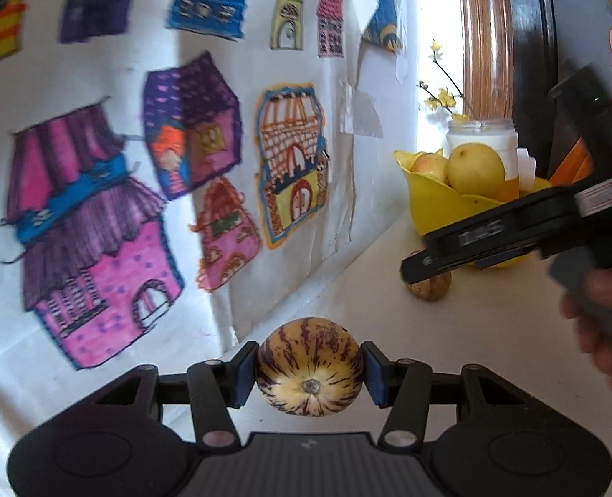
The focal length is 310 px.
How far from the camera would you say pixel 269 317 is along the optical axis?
22.0 cm

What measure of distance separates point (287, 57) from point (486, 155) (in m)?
0.184

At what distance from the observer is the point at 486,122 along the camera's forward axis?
0.276 m

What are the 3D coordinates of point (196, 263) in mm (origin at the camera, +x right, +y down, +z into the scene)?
(-56, 7, 153)

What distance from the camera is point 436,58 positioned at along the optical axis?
358mm

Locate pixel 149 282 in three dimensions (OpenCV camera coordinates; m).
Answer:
(-0.075, 0.015, 0.135)

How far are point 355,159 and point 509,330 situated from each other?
215mm

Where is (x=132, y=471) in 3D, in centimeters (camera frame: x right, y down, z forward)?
(-3.4, 4.2, 4.1)

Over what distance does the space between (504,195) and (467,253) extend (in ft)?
0.549

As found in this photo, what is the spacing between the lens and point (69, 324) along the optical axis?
4.07 inches

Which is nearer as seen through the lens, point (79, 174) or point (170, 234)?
point (79, 174)

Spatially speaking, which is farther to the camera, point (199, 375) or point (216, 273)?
point (216, 273)

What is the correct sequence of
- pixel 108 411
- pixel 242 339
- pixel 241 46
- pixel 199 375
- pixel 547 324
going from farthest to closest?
pixel 547 324
pixel 242 339
pixel 241 46
pixel 199 375
pixel 108 411

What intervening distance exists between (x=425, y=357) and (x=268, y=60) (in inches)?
9.17

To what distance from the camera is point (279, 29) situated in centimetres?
15.9

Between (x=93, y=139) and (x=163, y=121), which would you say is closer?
(x=93, y=139)

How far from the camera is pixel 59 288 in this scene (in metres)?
0.098

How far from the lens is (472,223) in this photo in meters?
0.143

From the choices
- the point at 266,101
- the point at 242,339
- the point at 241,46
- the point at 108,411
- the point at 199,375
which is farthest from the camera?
the point at 242,339

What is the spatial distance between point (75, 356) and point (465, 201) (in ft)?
1.004

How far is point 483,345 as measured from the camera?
21.7 cm

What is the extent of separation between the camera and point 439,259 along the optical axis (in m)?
0.174

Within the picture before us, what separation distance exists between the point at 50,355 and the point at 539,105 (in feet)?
2.518
